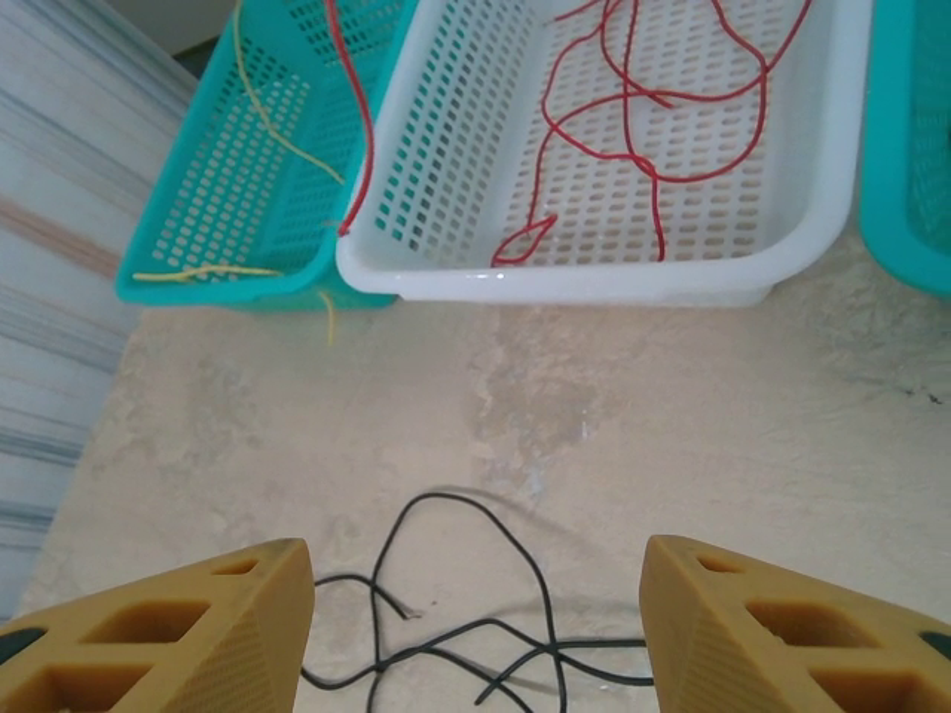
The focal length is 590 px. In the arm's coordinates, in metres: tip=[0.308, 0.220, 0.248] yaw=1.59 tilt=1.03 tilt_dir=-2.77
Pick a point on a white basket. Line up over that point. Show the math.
White basket: at (448, 165)
Spot straight below the gripper: (725, 621)
Error right in the image ≈ -0.121 m
Error up in the image ≈ 0.290 m
Image right, in the arm's axes = (cos(yaw), sin(yaw)) = (cos(1.59), sin(1.59)) = (-0.019, 1.000)
Image up, in the arm's axes = (-sin(yaw), cos(yaw)) = (-1.000, -0.019)
Move = error right × image right + error up × image up = -0.121 × (-0.019, 1.000) + 0.290 × (-1.000, -0.019) = (-0.288, -0.127) m
Target = tip + move = (0.308, 0.220) + (-0.288, -0.127) = (0.020, 0.093) m
Length of the move = √((-0.288)² + (-0.127)²) = 0.315 m
Lined up before the move (within 0.02 m)? 0.315 ≥ 0.02, so no
